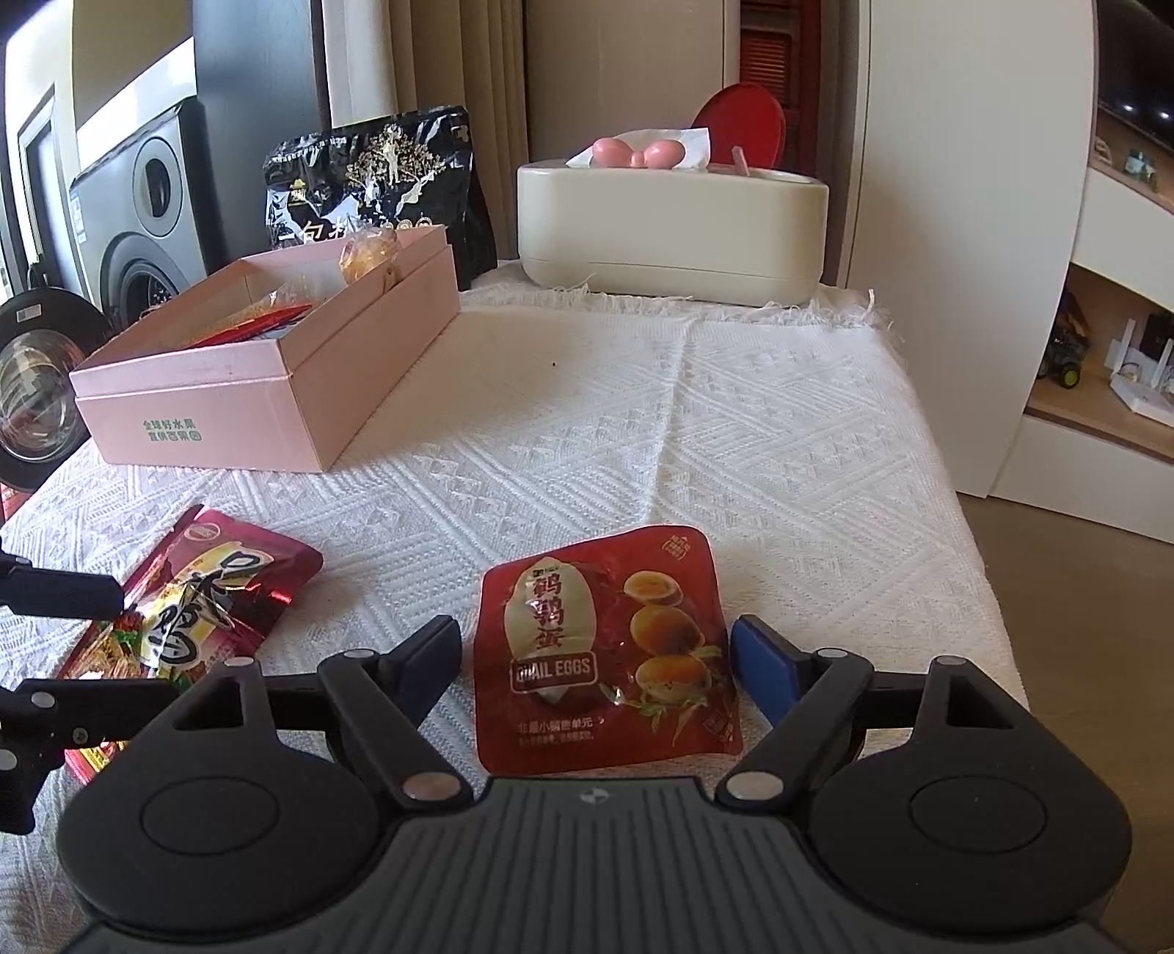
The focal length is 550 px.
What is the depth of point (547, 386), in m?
0.286
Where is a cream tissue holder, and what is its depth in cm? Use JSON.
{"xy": [672, 232], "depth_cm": 35.5}
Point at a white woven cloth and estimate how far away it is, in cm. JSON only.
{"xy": [734, 412], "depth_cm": 26.5}
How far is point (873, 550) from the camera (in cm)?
18.7
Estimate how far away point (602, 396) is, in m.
0.275
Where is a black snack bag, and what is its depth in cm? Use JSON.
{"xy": [375, 199], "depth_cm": 40.3}
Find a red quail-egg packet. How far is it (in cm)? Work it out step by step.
Location: (606, 650)
Edge pixels: (473, 664), (728, 637)
Size in the image = √((728 − 473)² + (664 − 637)²) = 256 px
True size ≈ 6.5 cm
Depth = focal length × true size ÷ size in the image = 550 × 6.5 ÷ 256 = 14.0 cm
